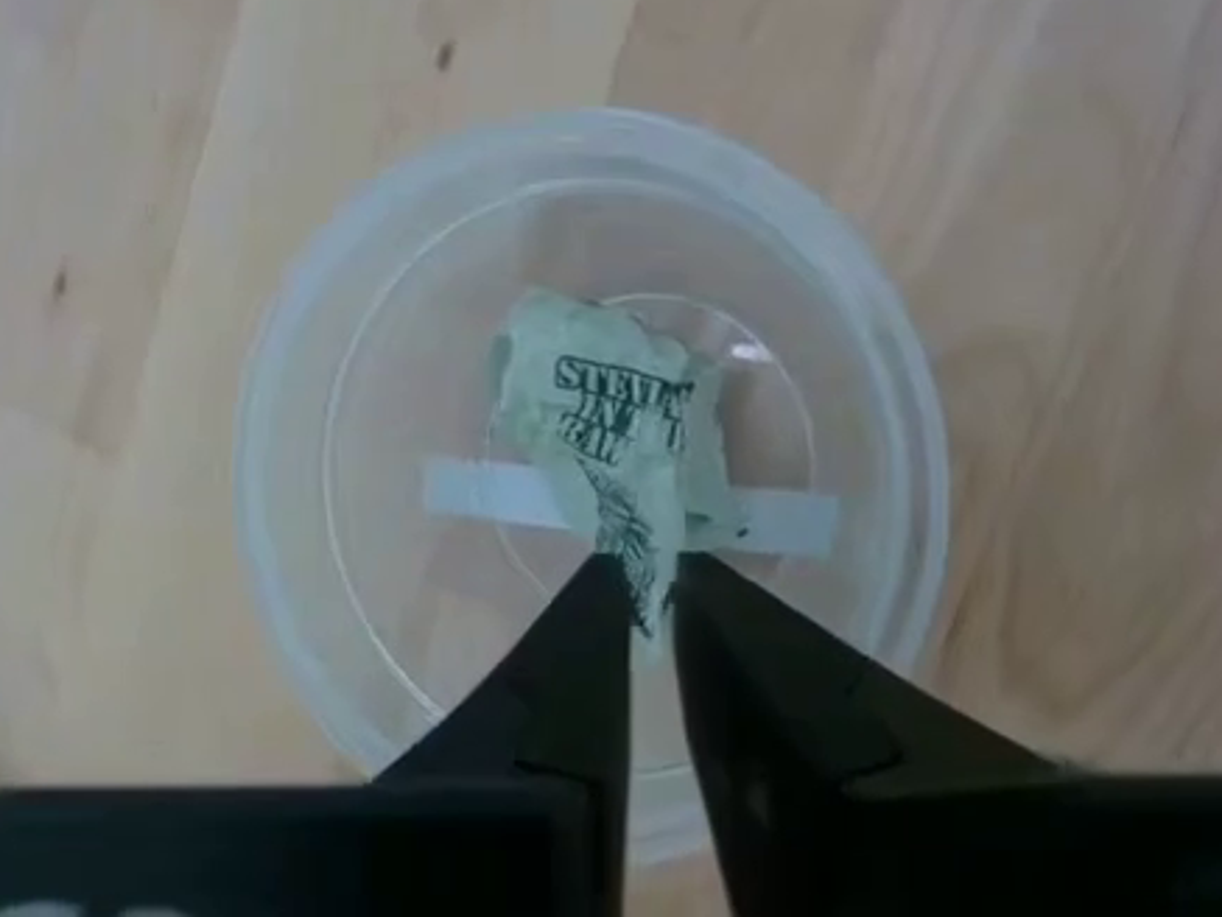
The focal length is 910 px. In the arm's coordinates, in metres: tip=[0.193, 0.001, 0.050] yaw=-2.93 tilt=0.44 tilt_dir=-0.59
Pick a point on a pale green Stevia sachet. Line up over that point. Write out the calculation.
Pale green Stevia sachet: at (608, 415)
Spot straight below the gripper: (712, 519)
Gap right in the picture: about -0.017 m
Gap up in the picture: about 0.019 m
Picture right, in the arm's axes = (cos(yaw), sin(yaw)) = (cos(-2.93), sin(-2.93)) = (-0.978, -0.210)
Picture up, in the arm's axes = (-sin(yaw), cos(yaw)) = (0.210, -0.978)
Move = gap right * picture right + gap up * picture up = -0.017 * (-0.978, -0.210) + 0.019 * (0.210, -0.978) = (0.021, -0.015) m
New position = tip + move = (0.193, 0.001) + (0.021, -0.015) = (0.214, -0.014) m
Length of the move = sqrt(0.021^2 + (-0.015)^2) = 0.026 m
Lined up to begin with (within 0.02 m)? 0.026 >= 0.02, so no
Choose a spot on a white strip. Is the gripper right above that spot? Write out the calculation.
White strip: at (775, 510)
Spot straight below the gripper: (712, 519)
Gap right in the picture: about 0.010 m
Gap up in the picture: about 0.001 m
Picture right, in the arm's axes = (cos(yaw), sin(yaw)) = (cos(-2.93), sin(-2.93)) = (-0.978, -0.210)
Picture up, in the arm's axes = (-sin(yaw), cos(yaw)) = (0.210, -0.978)
Move = gap right * picture right + gap up * picture up = 0.010 * (-0.978, -0.210) + 0.001 * (0.210, -0.978) = (-0.010, -0.003) m
New position = tip + move = (0.193, 0.001) + (-0.010, -0.003) = (0.183, -0.002) m
Length of the move = sqrt((-0.010)^2 + (-0.003)^2) = 0.010 m
Lined up (within 0.02 m)? 0.010 < 0.02, so yes
